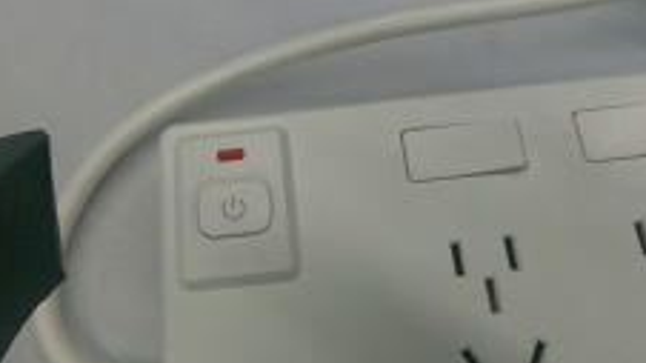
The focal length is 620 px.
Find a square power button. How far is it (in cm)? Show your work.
Location: (235, 212)
Edge pixels: (227, 135), (239, 283)
Apparent size = √((239 − 227)² + (283 − 135)²) = 148 px
Physical size ≈ 3.7 cm
Depth = focal length × physical size ÷ apparent size = 620 × 3.7 ÷ 148 = 15.5 cm
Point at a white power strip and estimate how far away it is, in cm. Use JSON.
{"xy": [424, 301], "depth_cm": 14.4}
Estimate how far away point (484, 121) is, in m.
0.16
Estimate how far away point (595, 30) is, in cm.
19.6
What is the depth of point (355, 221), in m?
0.15
